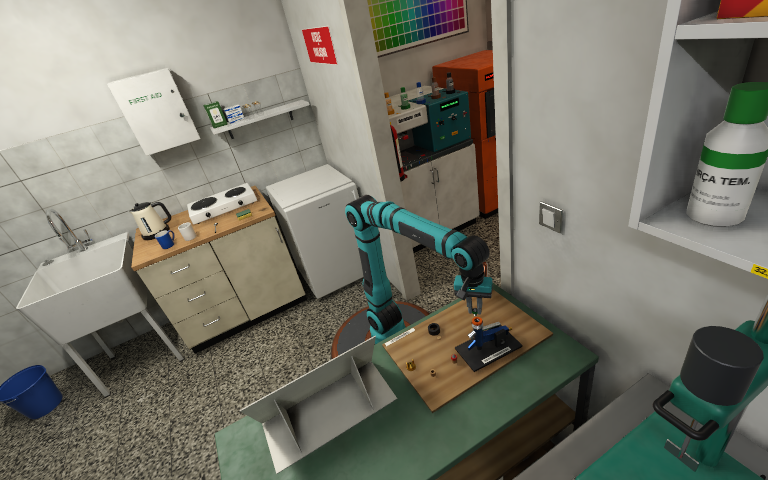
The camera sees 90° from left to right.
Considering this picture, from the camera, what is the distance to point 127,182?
2673 millimetres

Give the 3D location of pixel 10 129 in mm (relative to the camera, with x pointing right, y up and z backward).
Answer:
(-2237, 662, -2287)

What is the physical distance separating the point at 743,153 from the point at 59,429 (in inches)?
139.16

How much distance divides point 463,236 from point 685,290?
556 millimetres

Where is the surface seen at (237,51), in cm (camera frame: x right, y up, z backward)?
(-102.6, 132.0, -267.4)

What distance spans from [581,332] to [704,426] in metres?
0.772

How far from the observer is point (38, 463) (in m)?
2.293

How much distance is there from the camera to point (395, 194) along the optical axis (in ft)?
7.991

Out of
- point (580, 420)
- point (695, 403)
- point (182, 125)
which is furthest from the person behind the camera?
point (182, 125)

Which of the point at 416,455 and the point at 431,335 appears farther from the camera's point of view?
the point at 431,335

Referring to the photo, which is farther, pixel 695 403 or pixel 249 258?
pixel 249 258

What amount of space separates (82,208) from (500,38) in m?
2.856

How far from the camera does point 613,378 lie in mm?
1280

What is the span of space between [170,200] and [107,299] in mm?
830

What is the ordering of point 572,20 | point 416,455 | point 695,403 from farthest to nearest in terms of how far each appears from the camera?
point 416,455, point 572,20, point 695,403

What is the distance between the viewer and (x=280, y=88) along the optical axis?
289.8 cm

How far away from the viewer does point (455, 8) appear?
10.795 ft

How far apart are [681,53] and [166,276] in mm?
2672

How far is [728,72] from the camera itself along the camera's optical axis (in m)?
0.641

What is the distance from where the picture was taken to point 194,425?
2.307 m

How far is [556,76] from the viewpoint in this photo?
100.9 cm

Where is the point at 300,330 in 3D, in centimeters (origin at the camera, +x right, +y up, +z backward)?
(-61.8, -67.0, -282.6)
